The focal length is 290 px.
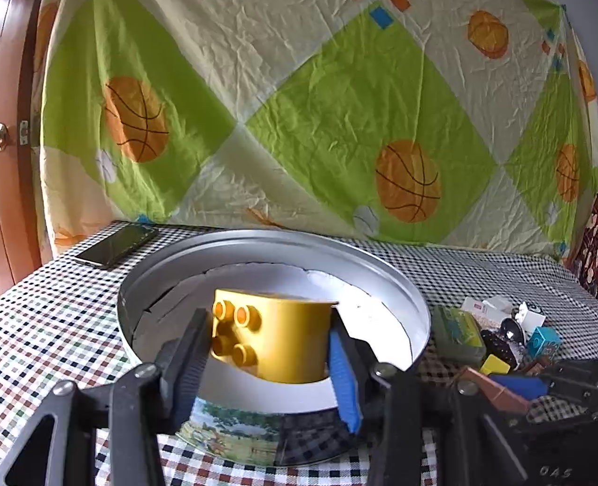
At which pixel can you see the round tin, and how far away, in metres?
(390, 269), 0.299 metres

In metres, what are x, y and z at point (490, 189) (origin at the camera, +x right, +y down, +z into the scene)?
(0.431, -0.116, 0.528)

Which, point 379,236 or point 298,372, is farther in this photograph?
point 379,236

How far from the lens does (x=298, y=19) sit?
37.7 centimetres

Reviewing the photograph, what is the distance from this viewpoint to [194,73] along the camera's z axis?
1.351 ft

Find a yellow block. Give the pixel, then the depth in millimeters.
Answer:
[273, 339], 97 millimeters

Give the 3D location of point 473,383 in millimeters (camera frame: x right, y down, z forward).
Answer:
(55, 42, 69)

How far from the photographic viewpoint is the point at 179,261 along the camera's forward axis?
0.973ft

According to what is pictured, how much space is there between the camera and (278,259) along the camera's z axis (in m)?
0.373

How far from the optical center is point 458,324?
0.278m

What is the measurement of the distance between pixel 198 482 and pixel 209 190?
0.456m

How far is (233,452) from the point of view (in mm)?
134

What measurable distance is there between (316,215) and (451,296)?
287 millimetres

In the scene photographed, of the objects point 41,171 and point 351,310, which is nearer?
point 351,310

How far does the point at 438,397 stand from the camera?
70mm

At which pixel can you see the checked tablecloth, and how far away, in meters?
(39, 334), 0.186 meters

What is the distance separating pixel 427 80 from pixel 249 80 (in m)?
0.325

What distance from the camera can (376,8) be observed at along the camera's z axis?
14.75 inches

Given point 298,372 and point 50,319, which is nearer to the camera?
point 298,372

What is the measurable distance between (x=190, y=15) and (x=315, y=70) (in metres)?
0.242
